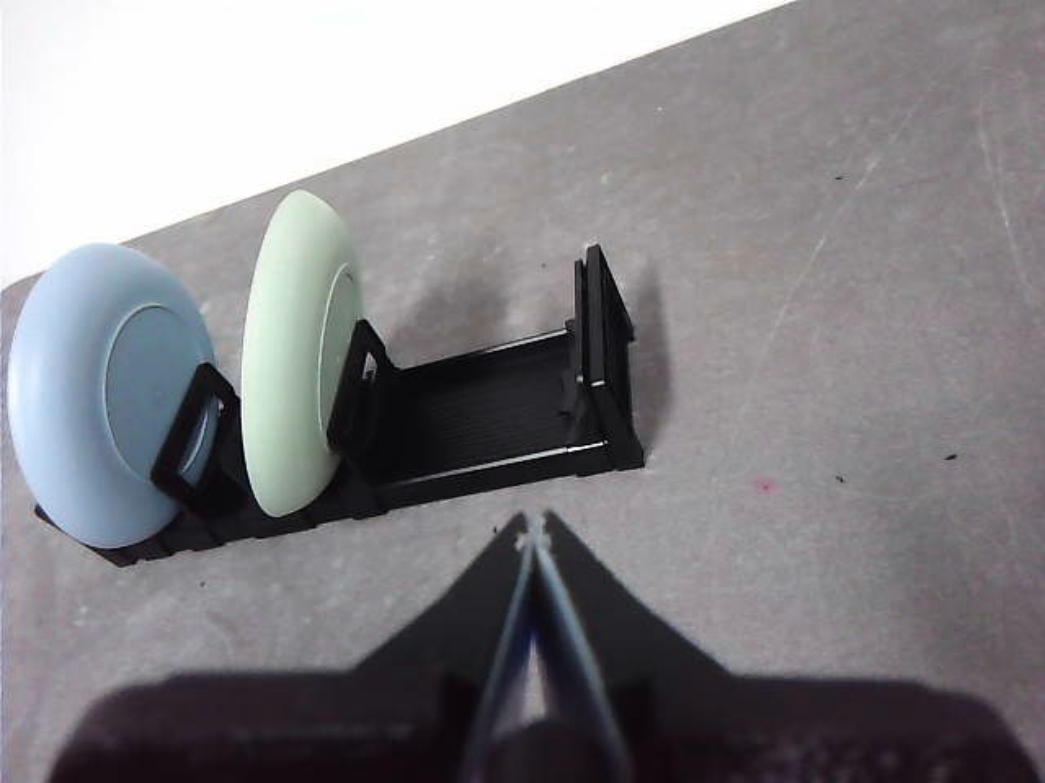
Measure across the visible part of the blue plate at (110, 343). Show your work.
True size ~ 18.0 cm
Opposite edges: (69, 533), (136, 252)
Size in pixels = sqrt((136 - 69)**2 + (533 - 252)**2) = 289 px
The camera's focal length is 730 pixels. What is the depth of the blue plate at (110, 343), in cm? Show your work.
Depth = focal length * true size / size in pixels = 730 * 18.0 / 289 = 45.5 cm
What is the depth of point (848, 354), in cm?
43.0
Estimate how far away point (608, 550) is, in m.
0.407
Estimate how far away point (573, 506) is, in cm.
43.4
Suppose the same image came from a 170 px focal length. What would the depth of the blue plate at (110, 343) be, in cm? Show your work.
Depth = focal length * true size / size in pixels = 170 * 18.0 / 289 = 10.6 cm
